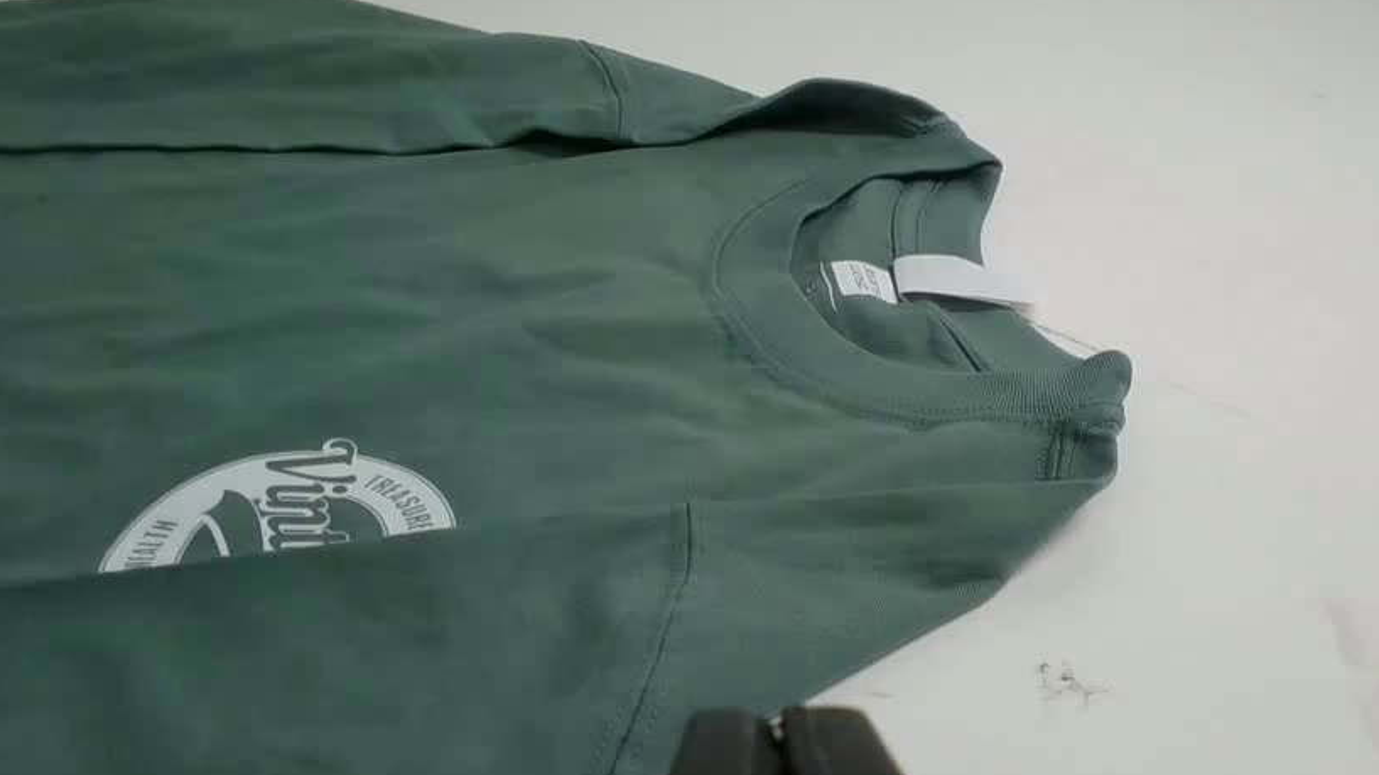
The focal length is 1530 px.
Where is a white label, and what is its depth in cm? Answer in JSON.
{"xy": [925, 274], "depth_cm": 49.7}
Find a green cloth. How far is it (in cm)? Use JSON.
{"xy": [176, 279], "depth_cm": 47.4}
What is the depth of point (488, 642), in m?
0.35
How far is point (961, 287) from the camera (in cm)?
49.1
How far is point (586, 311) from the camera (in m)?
0.47
